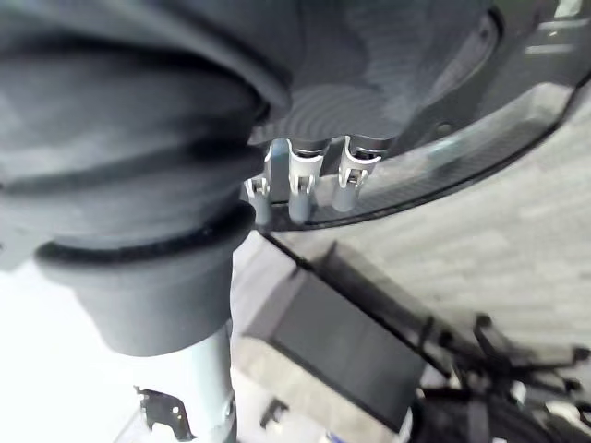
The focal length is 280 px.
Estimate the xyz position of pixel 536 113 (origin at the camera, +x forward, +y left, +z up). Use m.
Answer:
(0.264, -0.239, 0.116)

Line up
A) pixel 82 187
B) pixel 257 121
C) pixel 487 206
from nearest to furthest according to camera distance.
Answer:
1. pixel 82 187
2. pixel 257 121
3. pixel 487 206

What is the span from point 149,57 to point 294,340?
3.372 ft

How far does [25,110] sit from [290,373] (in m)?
1.096

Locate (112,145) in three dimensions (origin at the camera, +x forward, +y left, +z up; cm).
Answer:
(4.2, 2.6, 1.3)

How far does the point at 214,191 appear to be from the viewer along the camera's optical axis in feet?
0.185

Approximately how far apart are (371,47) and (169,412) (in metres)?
0.135

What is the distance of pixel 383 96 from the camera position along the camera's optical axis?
0.095 meters

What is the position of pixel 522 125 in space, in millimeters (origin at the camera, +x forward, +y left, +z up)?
(272, -231, 106)

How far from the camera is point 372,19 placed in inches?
2.63

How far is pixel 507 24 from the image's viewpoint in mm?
206

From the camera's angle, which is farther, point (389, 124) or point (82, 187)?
point (389, 124)

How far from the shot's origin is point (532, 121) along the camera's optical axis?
0.267 meters

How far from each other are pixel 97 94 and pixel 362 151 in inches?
4.45

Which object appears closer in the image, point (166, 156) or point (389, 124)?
point (166, 156)

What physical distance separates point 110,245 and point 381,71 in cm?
8.7

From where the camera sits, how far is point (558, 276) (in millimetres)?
842

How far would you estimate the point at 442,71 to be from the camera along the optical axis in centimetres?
9.5

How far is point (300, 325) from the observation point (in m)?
1.003

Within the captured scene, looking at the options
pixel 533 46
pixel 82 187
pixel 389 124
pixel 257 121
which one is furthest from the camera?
pixel 533 46

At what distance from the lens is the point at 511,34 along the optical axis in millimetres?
213
